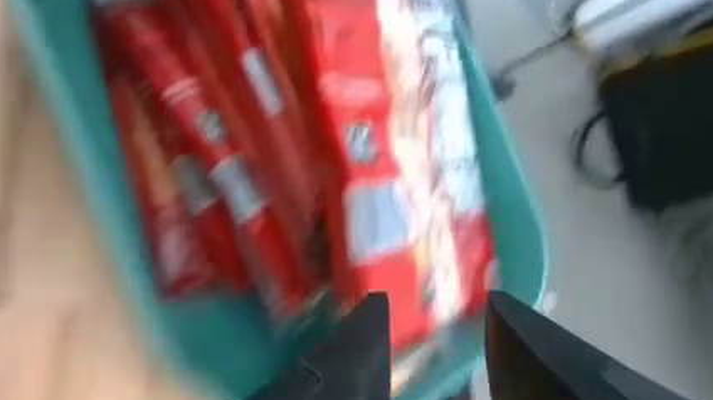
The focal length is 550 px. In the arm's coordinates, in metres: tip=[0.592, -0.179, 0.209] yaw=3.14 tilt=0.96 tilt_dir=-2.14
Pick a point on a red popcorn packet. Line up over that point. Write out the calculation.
Red popcorn packet: pixel (392, 231)
Going straight down, the gripper lands at: (154, 390)
Offset right in the picture ≈ 0.051 m
Offset up in the picture ≈ 0.057 m
Picture right, in the arm's axes = (cos(yaw), sin(yaw)) = (cos(3.14), sin(3.14)) = (-1.000, 0.002)
Picture up, in the arm's axes = (-sin(yaw), cos(yaw)) = (-0.002, -1.000)
Move = offset right × picture right + offset up × picture up = 0.051 × (-1.000, 0.002) + 0.057 × (-0.002, -1.000) = (-0.051, -0.057) m
Goal = tip + move = (0.592, -0.179) + (-0.051, -0.057) = (0.541, -0.236) m
Distance to move = √((-0.051)² + (-0.057)²) = 0.076 m
Lined up before moving (within 0.02 m)? 0.076 ≥ 0.02, so no
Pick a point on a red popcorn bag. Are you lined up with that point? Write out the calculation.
Red popcorn bag: pixel (138, 24)
Going straight down, the gripper lands at: (154, 390)
Offset right in the picture ≈ -0.048 m
Offset up in the picture ≈ 0.157 m
Picture right, in the arm's axes = (cos(yaw), sin(yaw)) = (cos(3.14), sin(3.14)) = (-1.000, 0.002)
Picture up, in the arm's axes = (-sin(yaw), cos(yaw)) = (-0.002, -1.000)
Move = offset right × picture right + offset up × picture up = -0.048 × (-1.000, 0.002) + 0.157 × (-0.002, -1.000) = (0.048, -0.157) m
Goal = tip + move = (0.592, -0.179) + (0.048, -0.157) = (0.640, -0.336) m
Distance to move = √(0.048² + (-0.157)²) = 0.164 m
Lined up (within 0.02 m)? 0.164 ≥ 0.02, so no
